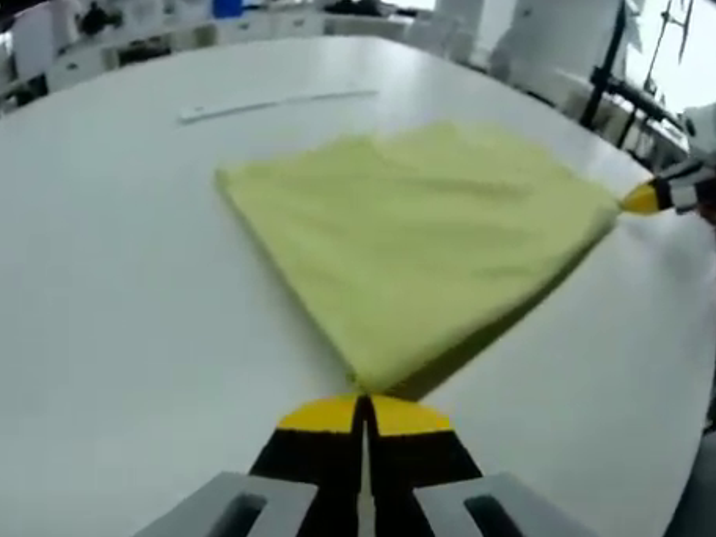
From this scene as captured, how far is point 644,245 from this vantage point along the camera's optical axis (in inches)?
10.55

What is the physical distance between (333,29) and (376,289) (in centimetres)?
294.2

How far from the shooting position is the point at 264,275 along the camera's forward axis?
0.621 feet

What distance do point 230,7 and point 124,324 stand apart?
2431 mm

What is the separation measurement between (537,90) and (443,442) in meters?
5.104

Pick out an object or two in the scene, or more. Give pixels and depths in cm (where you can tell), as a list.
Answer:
- yellow garment (418, 242): 20.8 cm
- white table (49, 313)

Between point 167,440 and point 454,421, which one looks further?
point 454,421

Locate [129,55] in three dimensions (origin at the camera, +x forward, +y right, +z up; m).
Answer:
(2.807, -2.888, 2.626)

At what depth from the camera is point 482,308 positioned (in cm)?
17.7

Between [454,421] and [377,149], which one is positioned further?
[377,149]

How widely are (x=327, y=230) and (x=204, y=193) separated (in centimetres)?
11.2

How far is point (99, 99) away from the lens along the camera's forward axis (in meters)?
0.422

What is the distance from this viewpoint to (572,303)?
0.651ft

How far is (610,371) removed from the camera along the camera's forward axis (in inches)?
6.32

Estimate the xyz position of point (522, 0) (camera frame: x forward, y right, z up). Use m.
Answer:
(3.137, 2.319, 3.746)

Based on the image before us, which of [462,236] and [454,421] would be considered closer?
[454,421]

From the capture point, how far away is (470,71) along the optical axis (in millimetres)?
734

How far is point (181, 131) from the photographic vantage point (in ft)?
1.048
